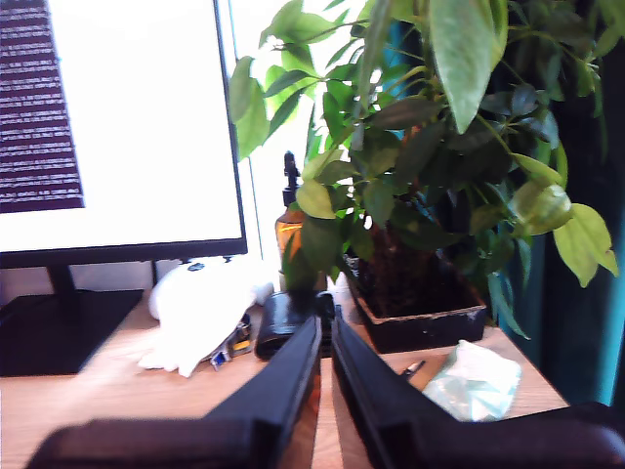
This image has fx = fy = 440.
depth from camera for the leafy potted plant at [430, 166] I'd say 39.5 cm.
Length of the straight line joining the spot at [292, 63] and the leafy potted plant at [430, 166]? My estimate is 18.3 cm.
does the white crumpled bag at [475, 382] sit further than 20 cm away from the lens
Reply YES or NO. YES
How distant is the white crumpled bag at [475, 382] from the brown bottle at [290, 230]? My estimate is 26.2 cm.
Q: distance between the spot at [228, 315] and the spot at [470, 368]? Just about 25.1 cm.
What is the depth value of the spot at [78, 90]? 42.1 cm from the camera.
